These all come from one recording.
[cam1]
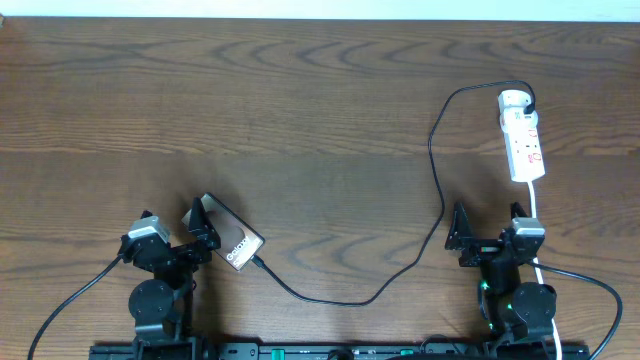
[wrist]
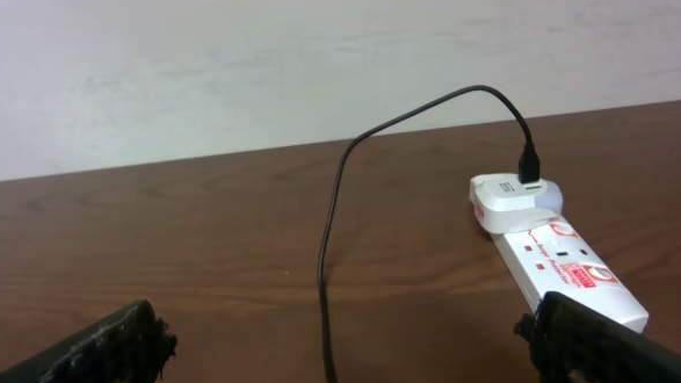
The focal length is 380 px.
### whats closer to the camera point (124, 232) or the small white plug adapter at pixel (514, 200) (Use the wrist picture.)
small white plug adapter at pixel (514, 200)

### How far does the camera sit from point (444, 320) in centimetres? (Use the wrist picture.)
28.6

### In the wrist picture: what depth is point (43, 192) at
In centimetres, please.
61.3

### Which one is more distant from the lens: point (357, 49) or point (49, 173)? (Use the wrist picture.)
point (49, 173)

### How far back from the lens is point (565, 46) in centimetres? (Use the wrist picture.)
54.0

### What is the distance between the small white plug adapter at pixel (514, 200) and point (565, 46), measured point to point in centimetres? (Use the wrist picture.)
35.6

